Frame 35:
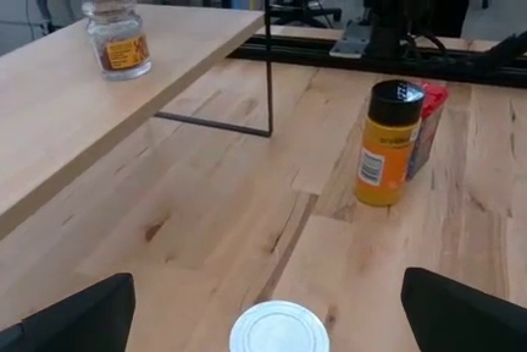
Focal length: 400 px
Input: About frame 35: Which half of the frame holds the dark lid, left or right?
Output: right
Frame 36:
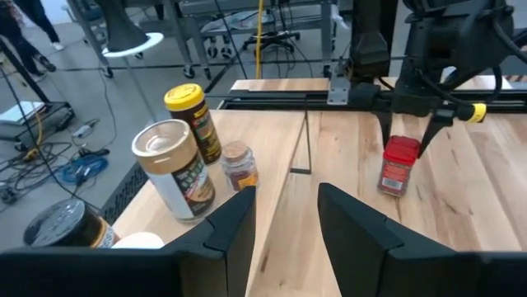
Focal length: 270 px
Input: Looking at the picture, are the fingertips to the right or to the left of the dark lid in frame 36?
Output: right
